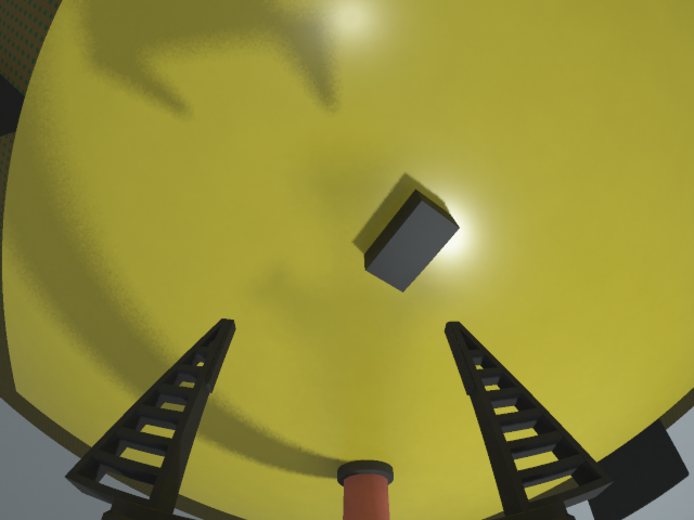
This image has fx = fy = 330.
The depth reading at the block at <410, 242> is 23 cm.
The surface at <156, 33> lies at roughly 18 cm from the camera.
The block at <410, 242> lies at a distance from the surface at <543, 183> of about 12 cm.
